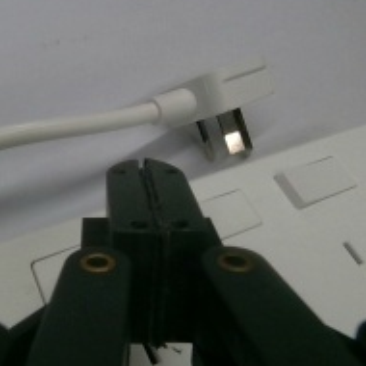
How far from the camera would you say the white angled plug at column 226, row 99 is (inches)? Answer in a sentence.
Along the camera's viewing axis, the white angled plug at column 226, row 99 is 6.2 in out.
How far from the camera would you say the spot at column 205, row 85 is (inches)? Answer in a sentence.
Along the camera's viewing axis, the spot at column 205, row 85 is 6.2 in out.
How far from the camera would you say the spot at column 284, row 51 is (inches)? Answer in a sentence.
Along the camera's viewing axis, the spot at column 284, row 51 is 9.4 in out.
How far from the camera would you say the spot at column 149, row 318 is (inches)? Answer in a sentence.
Along the camera's viewing axis, the spot at column 149, row 318 is 3.2 in out.
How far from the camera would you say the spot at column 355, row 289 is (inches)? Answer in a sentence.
Along the camera's viewing axis, the spot at column 355, row 289 is 5.5 in out.
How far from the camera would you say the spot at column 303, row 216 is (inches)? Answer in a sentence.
Along the camera's viewing axis, the spot at column 303, row 216 is 5.9 in out.
